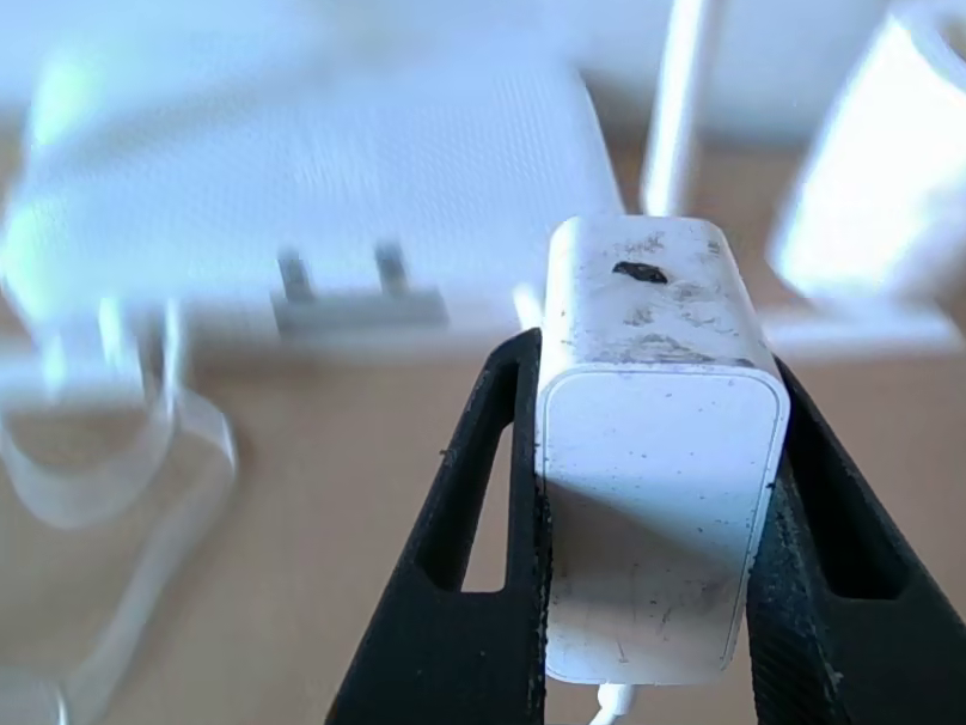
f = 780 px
[request] How wide must the gripper open to fit around the adapter?
1) 1.7 cm
2) 3.0 cm
[reply] 2
[request] What distance is the adapter from the camera at?
1) 18.4 cm
2) 9.8 cm
[reply] 2
[request] Longest visible extent of the adapter?
1) 7.2 cm
2) 10.3 cm
[reply] 1
